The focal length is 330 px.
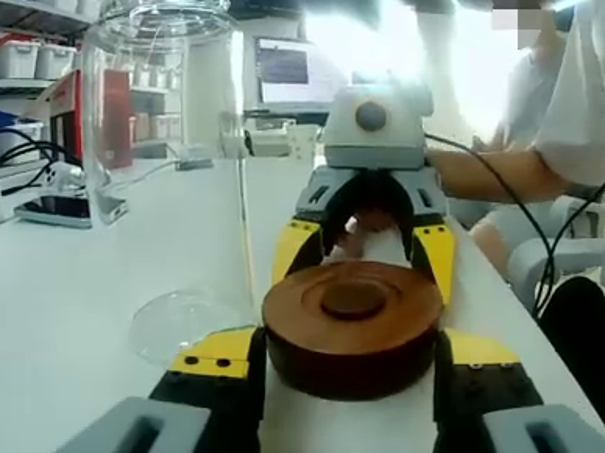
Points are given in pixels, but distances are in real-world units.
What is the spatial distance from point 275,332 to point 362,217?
7.27 inches

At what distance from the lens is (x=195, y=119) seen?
0.115 m

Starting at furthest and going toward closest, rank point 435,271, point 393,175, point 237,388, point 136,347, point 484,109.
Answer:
point 484,109 > point 393,175 > point 435,271 > point 136,347 > point 237,388

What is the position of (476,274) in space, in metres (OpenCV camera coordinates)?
(0.116, 0.035, 0.201)

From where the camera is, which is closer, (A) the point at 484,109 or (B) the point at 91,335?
(B) the point at 91,335

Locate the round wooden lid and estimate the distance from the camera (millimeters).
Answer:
(351,324), 132 millimeters

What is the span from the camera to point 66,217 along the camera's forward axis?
314 millimetres

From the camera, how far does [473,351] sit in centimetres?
9.0

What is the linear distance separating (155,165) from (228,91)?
0.042 meters

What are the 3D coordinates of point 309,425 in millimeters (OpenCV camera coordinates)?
(0, 74, 107)

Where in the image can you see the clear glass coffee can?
(162,125)

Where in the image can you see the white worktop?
[3, 327]

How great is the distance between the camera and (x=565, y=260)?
337mm

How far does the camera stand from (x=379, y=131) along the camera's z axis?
0.246m

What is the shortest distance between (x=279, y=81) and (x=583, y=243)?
35.12 inches

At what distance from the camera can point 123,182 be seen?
10.8 cm

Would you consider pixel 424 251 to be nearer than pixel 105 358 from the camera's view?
No

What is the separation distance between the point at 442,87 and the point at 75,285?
4488 millimetres

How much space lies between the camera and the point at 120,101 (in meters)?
0.099

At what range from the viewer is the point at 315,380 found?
12.2cm
